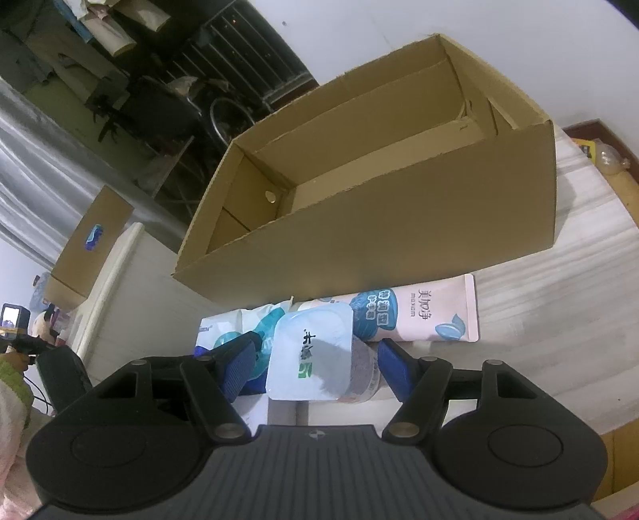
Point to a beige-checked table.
Beige-checked table not visible.
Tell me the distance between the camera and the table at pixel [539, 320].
6.3 in.
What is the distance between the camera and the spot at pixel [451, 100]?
10.8 in.
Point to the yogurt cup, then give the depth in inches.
[312, 356], 7.5 in
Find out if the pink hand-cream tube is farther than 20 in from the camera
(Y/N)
N.
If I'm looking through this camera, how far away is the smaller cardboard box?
21.5 in.
